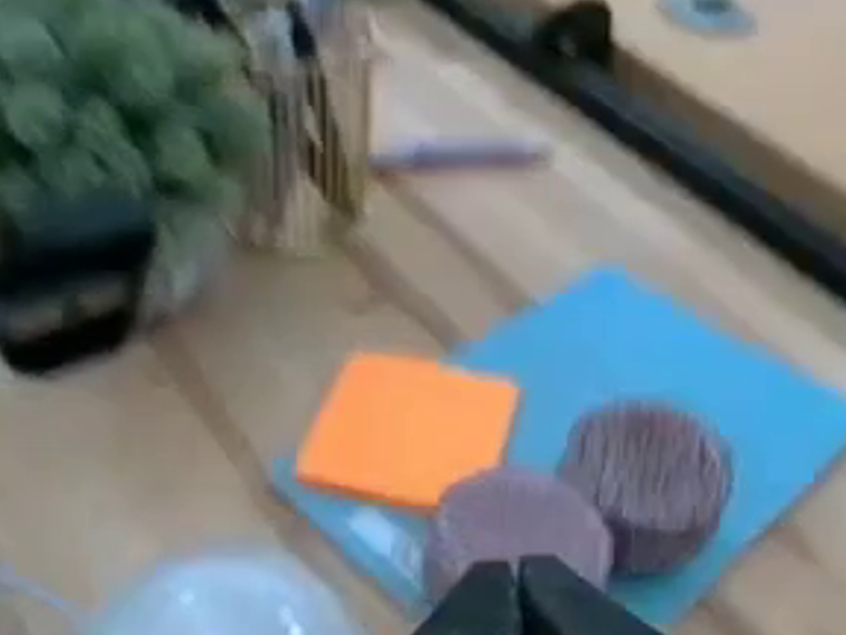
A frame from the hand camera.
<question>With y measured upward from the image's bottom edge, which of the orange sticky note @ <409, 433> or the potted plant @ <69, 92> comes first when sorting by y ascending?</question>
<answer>the orange sticky note</answer>
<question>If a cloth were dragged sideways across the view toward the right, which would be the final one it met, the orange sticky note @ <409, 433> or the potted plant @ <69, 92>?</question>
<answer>the orange sticky note</answer>
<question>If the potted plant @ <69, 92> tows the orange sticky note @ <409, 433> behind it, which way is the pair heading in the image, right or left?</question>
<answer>left</answer>
